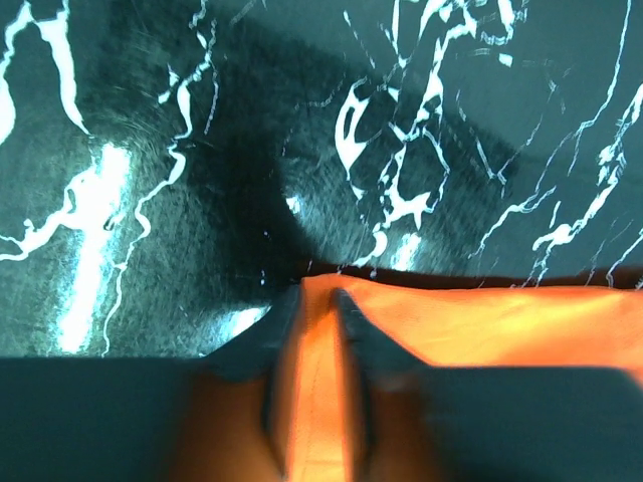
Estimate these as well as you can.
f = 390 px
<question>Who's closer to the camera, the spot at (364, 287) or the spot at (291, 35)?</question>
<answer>the spot at (291, 35)</answer>
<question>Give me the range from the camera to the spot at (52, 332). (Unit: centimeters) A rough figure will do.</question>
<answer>13 cm</answer>
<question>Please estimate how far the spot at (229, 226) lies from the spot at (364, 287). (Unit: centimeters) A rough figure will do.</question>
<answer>6 cm</answer>
